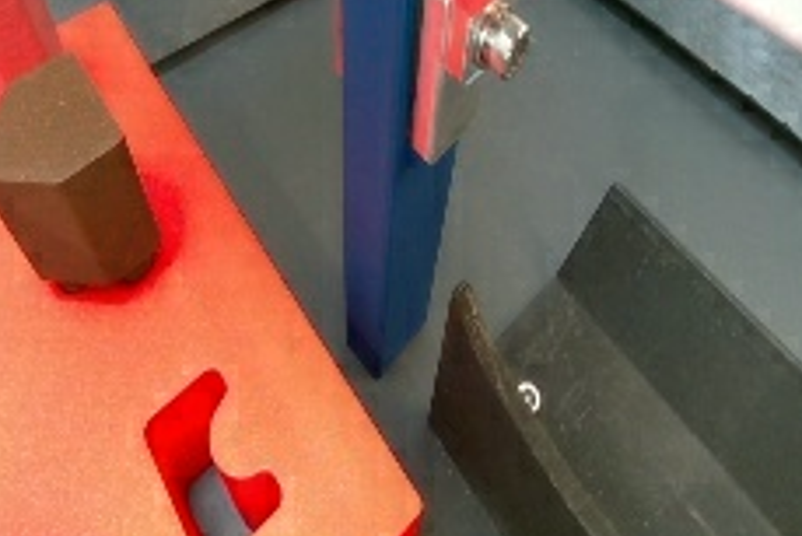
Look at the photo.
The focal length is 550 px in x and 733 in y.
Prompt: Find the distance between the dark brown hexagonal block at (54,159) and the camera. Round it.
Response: 15 cm

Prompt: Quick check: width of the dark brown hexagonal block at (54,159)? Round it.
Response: 4 cm

